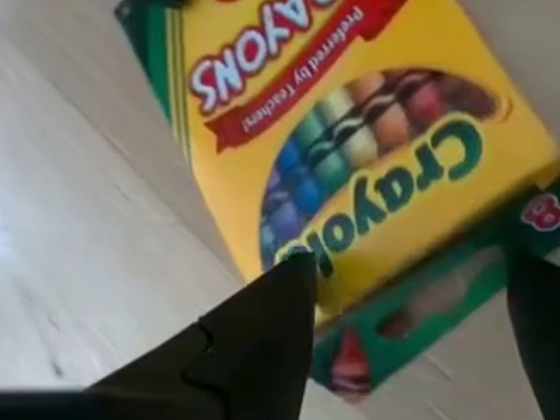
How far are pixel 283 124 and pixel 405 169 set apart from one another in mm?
29

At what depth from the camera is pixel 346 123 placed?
0.107 metres

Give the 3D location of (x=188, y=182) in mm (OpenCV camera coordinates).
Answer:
(-23, -7, 149)

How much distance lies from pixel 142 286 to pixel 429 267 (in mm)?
85

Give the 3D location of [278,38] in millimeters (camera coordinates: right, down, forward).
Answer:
(0, -36, 116)

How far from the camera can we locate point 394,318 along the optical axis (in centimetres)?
11.5

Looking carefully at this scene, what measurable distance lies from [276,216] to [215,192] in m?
0.018

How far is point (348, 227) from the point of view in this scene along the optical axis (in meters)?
0.107

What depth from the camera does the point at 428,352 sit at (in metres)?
0.116

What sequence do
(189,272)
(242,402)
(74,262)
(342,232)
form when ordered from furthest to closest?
1. (74,262)
2. (189,272)
3. (342,232)
4. (242,402)

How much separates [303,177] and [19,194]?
111mm

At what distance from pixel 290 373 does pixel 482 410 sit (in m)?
0.050

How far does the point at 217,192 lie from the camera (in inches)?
5.01

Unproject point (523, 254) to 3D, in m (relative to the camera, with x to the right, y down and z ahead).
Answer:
(0.047, 0.009, 0.101)

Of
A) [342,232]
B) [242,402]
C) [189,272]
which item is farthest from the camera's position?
[189,272]

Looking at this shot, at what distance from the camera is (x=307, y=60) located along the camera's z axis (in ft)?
0.367

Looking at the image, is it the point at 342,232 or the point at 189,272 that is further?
the point at 189,272

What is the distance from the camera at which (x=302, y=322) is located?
0.092m

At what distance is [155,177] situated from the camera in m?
0.155

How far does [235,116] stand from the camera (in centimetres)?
12.3

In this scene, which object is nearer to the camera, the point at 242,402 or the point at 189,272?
the point at 242,402

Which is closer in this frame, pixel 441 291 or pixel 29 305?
pixel 441 291

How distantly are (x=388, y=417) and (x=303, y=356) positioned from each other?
4.0 centimetres
